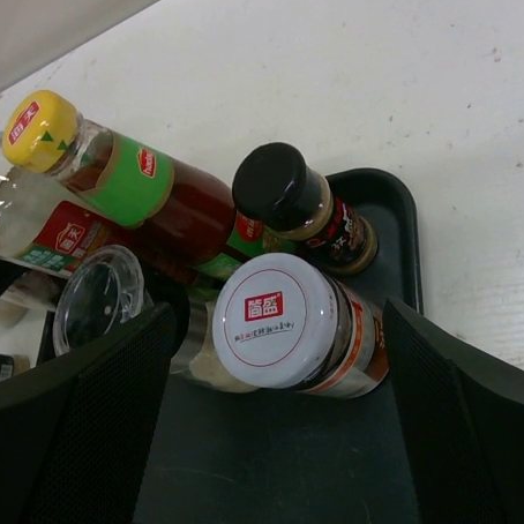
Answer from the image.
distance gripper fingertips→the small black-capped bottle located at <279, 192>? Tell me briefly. Estimated at 7.9 cm.
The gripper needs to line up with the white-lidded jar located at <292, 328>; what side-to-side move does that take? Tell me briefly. Approximately 0.5 cm to the right.
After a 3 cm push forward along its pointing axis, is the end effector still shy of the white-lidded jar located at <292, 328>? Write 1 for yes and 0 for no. 0
